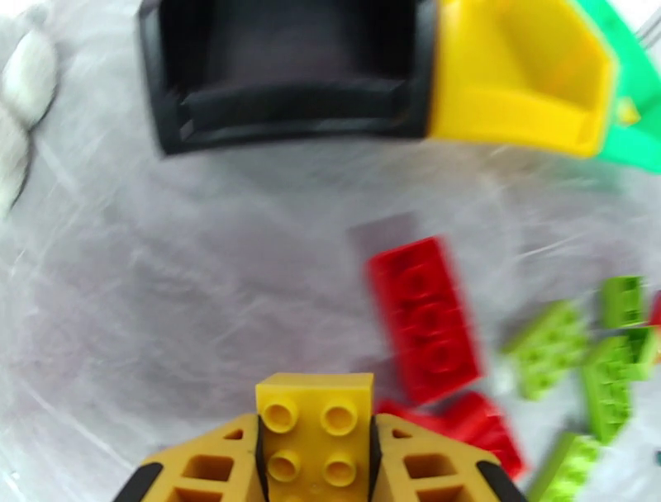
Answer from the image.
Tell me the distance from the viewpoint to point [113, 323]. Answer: ~145 mm
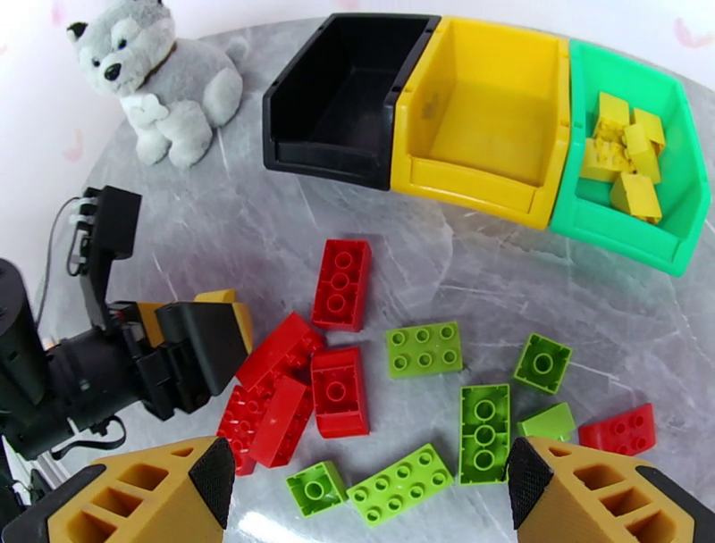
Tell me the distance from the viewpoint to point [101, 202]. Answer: ~183 mm
